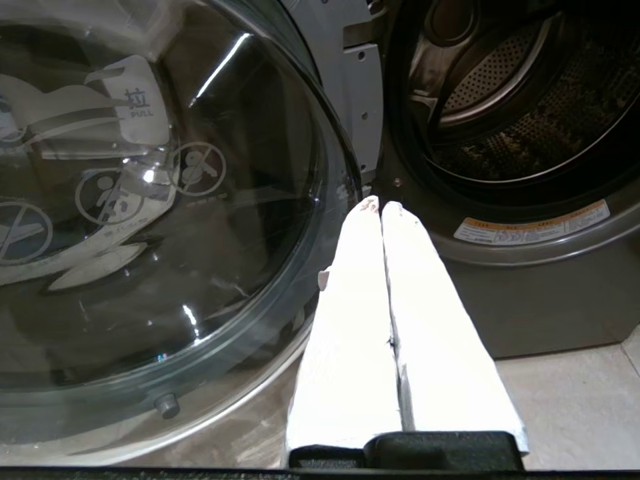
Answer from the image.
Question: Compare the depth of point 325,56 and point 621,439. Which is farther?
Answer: Point 621,439

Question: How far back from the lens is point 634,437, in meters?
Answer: Approx. 0.727 m

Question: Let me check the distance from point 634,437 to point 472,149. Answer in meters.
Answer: Approx. 0.666 m

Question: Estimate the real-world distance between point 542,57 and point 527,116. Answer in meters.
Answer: Approx. 0.154 m

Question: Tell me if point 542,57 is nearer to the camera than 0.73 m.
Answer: Nope

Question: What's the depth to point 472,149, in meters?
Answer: Approx. 1.027 m

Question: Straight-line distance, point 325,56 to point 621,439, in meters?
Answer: Approx. 0.809 m

